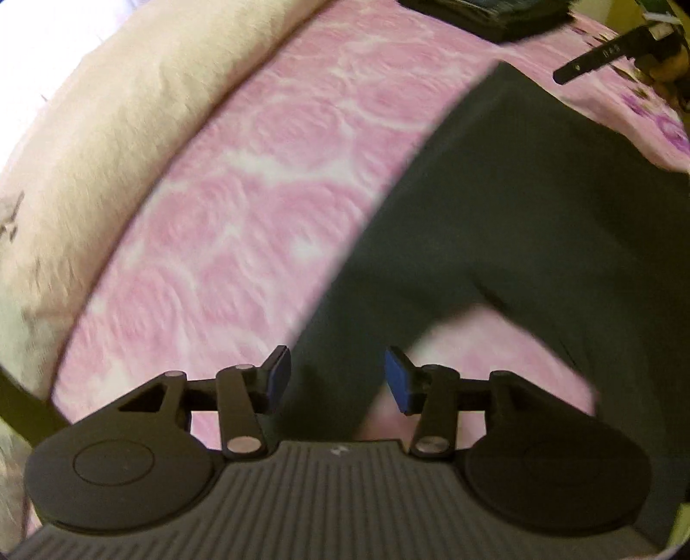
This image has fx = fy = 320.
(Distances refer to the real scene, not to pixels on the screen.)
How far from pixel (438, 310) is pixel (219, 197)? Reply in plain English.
Looks like 24.5 centimeters.

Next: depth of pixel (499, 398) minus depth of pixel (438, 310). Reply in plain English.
Estimated -15.4 centimeters.

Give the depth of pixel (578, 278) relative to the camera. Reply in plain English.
About 20.8 centimeters.

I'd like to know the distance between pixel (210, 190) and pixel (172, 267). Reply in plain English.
I get 9.3 centimeters.

